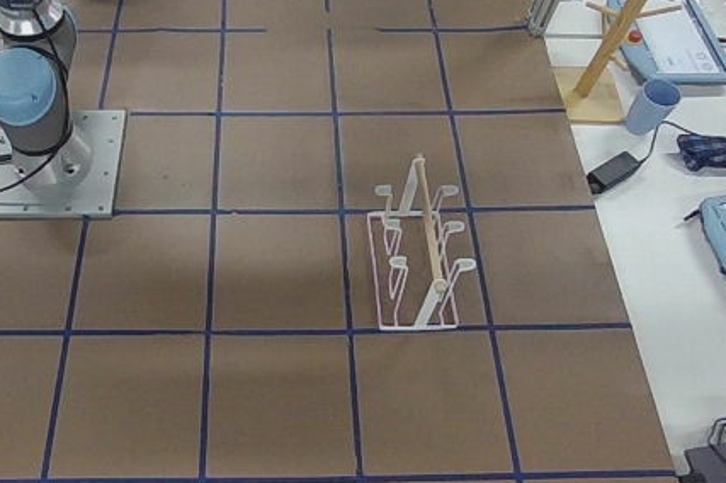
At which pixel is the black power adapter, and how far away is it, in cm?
(611, 172), 128.4 cm
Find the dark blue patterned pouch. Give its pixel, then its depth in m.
(711, 153), 1.295 m
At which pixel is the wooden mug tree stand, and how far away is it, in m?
(597, 90), 1.403 m
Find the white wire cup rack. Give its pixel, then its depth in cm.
(415, 274), 111.2 cm
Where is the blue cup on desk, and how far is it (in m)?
(655, 99), 1.304 m
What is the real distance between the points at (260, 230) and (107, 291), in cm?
29.7
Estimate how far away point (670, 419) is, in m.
1.060
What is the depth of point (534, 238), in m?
1.148
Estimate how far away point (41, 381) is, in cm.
102.5
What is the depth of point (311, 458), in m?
0.962
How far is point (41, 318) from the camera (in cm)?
107.5
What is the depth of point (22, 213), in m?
1.178
